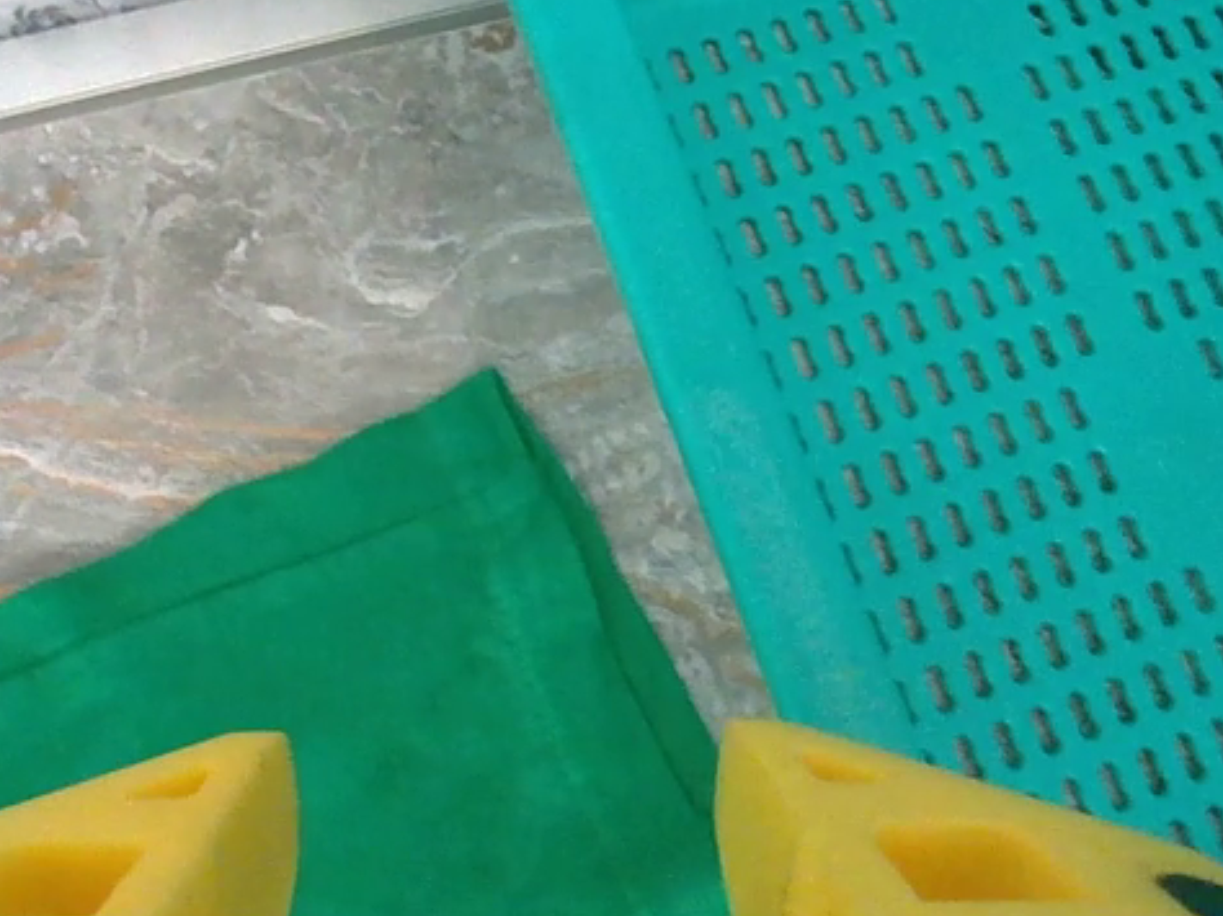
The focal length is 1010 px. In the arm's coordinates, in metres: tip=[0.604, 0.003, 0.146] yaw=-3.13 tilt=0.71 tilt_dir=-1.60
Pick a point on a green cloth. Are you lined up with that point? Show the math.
Green cloth: at (408, 599)
Spot straight below the gripper: (487, 715)
Error right in the image ~ -0.016 m
Error up in the image ~ 0.023 m
Image right, in the arm's axes = (cos(yaw), sin(yaw)) = (cos(-3.13), sin(-3.13)) = (-1.000, -0.012)
Image up, in the arm's axes = (-sin(yaw), cos(yaw)) = (0.012, -1.000)
Move = error right * image right + error up * image up = -0.016 * (-1.000, -0.012) + 0.023 * (0.012, -1.000) = (0.016, -0.023) m
Goal = tip + move = (0.604, 0.003) + (0.016, -0.023) = (0.620, -0.020) m
Distance to move = sqrt(0.016**2 + (-0.023)**2) = 0.028 m
Lined up (within 0.02 m)? 0.028 >= 0.02, so no
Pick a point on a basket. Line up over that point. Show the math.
Basket: at (932, 63)
Spot straight below the gripper: (487, 715)
Error right in the image ~ 0.111 m
Error up in the image ~ 0.148 m
Image right, in the arm's axes = (cos(yaw), sin(yaw)) = (cos(-3.13), sin(-3.13)) = (-1.000, -0.012)
Image up, in the arm's axes = (-sin(yaw), cos(yaw)) = (0.012, -1.000)
Move = error right * image right + error up * image up = 0.111 * (-1.000, -0.012) + 0.148 * (0.012, -1.000) = (-0.109, -0.149) m
Goal = tip + move = (0.604, 0.003) + (-0.109, -0.149) = (0.495, -0.146) m
Distance to move = sqrt((-0.109)**2 + (-0.149)**2) = 0.185 m
Lined up to begin with (within 0.02 m)? 0.185 >= 0.02, so no
